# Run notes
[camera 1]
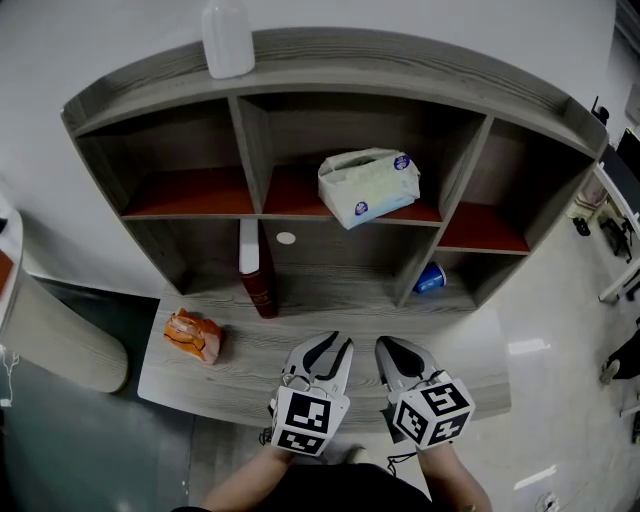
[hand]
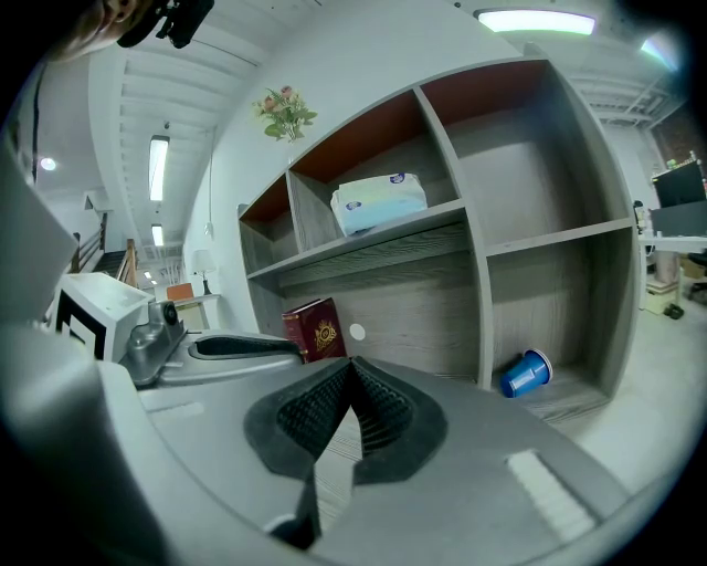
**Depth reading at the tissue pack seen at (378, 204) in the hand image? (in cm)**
23.7

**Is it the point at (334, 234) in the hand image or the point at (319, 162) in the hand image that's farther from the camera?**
point at (334, 234) in the hand image

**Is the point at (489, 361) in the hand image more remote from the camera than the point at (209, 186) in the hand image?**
no

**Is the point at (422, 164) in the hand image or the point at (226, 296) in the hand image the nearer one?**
point at (422, 164) in the hand image

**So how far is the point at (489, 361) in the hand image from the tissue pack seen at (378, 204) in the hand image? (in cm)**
27.9

